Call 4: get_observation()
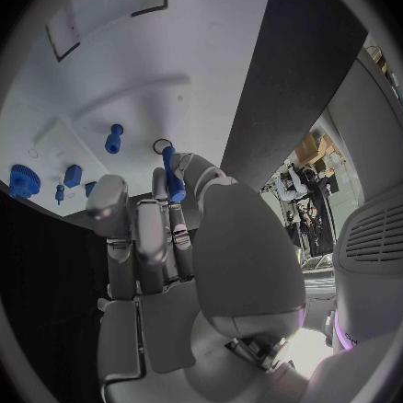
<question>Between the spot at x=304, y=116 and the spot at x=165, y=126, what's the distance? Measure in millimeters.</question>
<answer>It's about 198 mm.</answer>
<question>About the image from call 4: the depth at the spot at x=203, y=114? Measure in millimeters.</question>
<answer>That's 116 mm.</answer>
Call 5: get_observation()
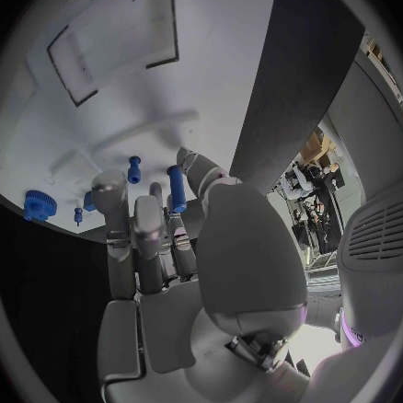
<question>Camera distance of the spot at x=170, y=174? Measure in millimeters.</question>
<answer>142 mm from the camera.</answer>
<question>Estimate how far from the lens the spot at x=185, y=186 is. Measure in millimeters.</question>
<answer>The camera is 198 mm from the spot at x=185, y=186.</answer>
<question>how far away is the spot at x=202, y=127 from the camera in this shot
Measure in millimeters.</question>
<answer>Approximately 117 mm.</answer>
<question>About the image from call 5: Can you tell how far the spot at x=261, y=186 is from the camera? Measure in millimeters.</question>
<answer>The camera is 302 mm from the spot at x=261, y=186.</answer>
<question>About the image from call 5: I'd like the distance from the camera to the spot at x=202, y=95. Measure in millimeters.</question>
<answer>Depth: 90 mm.</answer>
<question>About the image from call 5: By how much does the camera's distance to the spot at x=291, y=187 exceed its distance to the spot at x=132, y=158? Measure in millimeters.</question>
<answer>Around 1986 mm deeper.</answer>
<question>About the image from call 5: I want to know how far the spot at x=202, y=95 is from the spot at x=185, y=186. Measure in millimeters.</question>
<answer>Straight line: 123 mm.</answer>
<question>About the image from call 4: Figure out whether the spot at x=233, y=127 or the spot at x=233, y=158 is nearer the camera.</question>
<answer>It's the spot at x=233, y=127.</answer>
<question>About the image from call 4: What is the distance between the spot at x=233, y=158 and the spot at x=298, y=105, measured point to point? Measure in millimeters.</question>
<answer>I get 123 mm.</answer>
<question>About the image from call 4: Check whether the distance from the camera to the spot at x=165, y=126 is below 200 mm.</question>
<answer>yep</answer>
